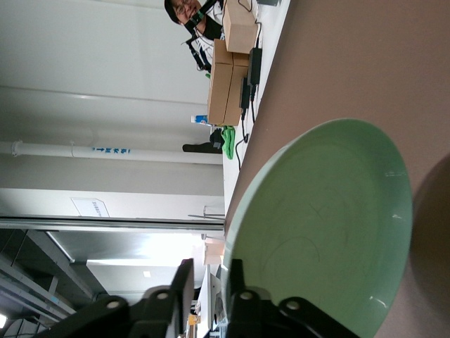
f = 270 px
(1) The gripper tips — how far from the green plate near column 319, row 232?
1) 0.09 m 2) 0.02 m 3) 0.16 m 4) 0.05 m
Solution: 1
